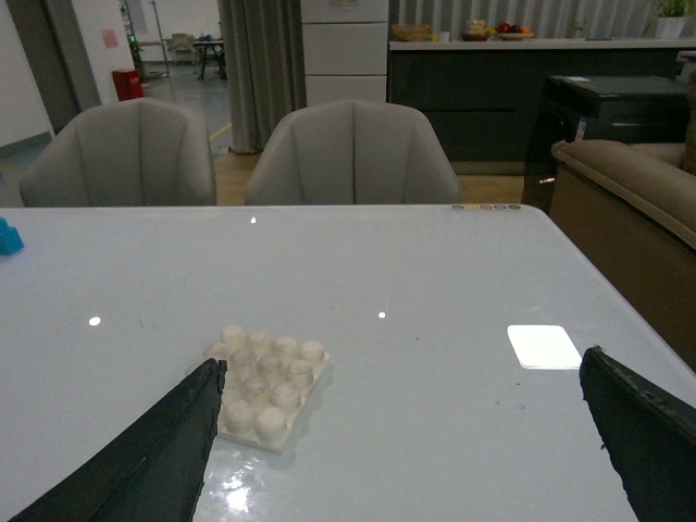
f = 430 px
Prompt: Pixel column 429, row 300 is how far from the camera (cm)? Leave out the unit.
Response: 60

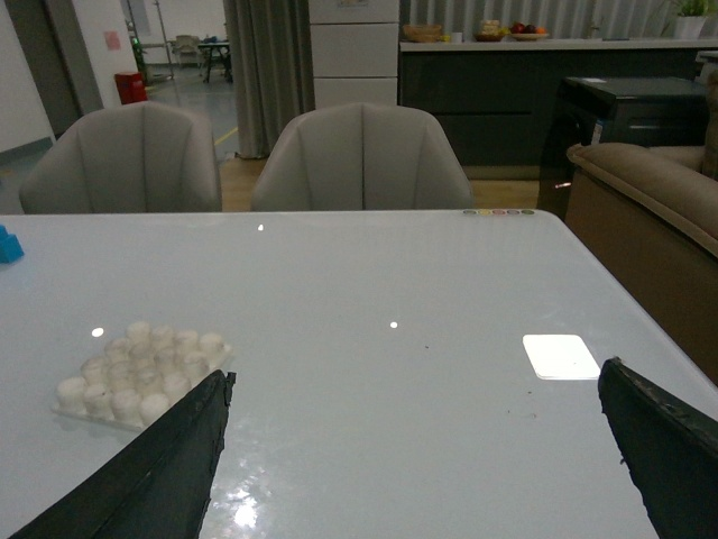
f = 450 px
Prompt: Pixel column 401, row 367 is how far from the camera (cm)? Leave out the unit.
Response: 50

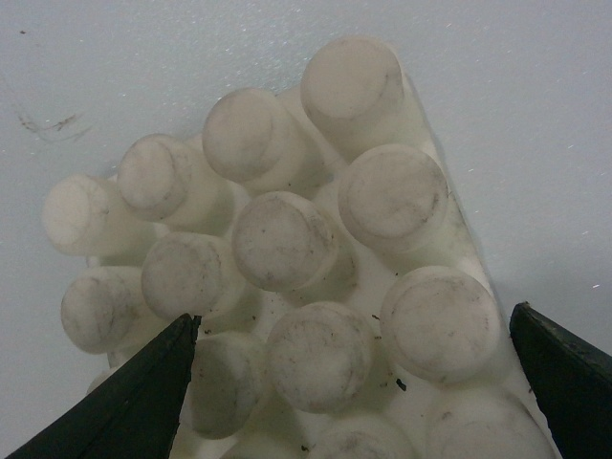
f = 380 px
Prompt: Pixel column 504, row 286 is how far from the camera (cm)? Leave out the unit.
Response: 11

